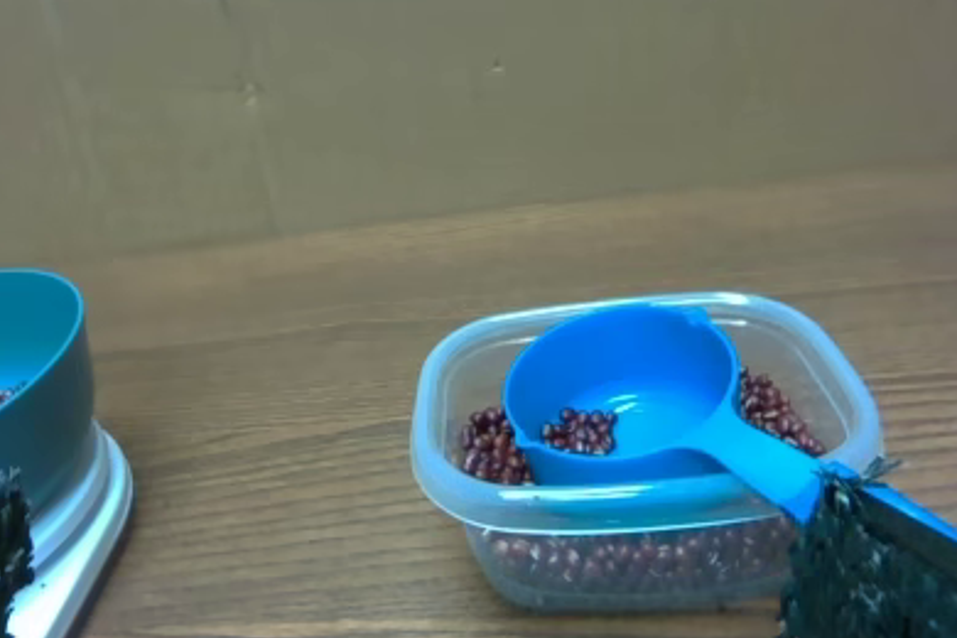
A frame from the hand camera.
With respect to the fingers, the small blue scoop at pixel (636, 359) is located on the right.
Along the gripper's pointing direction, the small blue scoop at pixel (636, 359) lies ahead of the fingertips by 21.3 cm.
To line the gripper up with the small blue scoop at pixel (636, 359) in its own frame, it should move 9.0 cm right and 11.9 cm down.
